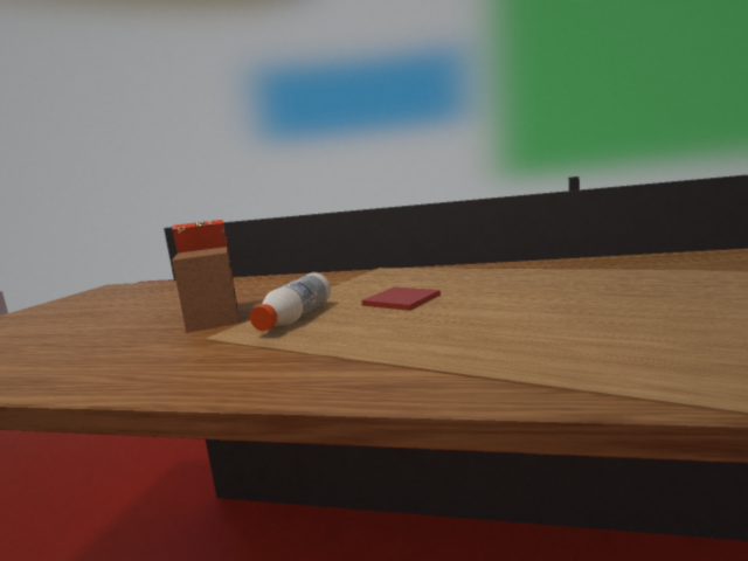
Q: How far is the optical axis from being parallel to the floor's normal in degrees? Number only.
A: 78
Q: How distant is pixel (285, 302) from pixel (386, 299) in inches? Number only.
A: 5.7
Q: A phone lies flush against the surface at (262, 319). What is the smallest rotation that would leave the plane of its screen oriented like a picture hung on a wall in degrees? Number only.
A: 0
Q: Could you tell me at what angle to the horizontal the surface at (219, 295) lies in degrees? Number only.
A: 90
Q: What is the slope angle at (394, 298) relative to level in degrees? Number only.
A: 2
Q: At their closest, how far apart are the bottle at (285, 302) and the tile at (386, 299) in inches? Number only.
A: 2.0
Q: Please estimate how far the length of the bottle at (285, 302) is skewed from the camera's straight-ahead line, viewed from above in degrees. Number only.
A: 20
